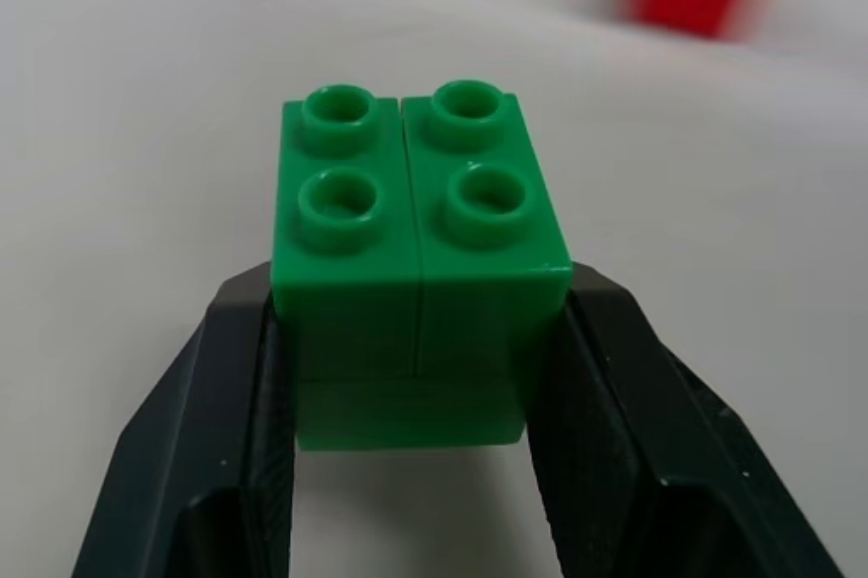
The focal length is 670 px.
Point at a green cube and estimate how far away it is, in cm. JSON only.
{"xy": [428, 242], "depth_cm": 7.6}
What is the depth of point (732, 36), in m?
0.198
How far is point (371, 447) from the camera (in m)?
0.096
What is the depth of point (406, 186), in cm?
8.2
